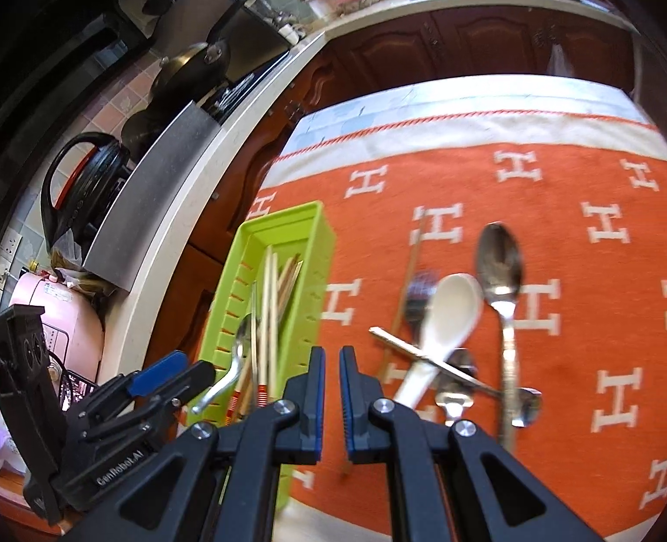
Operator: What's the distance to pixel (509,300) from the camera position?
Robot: 16.6 cm
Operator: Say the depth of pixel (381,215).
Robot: 26.7 cm
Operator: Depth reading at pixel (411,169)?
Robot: 27.6 cm
